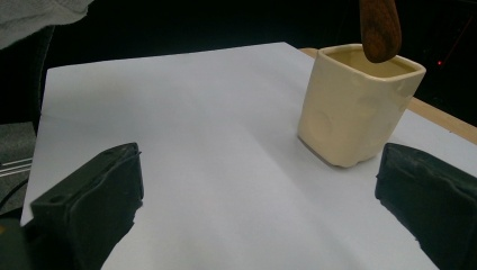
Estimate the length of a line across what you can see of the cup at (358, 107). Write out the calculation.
Physical size ≈ 9.6 cm
Edge pixels: (307, 90), (398, 121)
Apparent size = √((398 - 307)² + (121 - 90)²) = 96 px
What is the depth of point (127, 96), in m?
0.363
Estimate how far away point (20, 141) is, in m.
1.194
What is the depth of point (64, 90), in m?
0.363
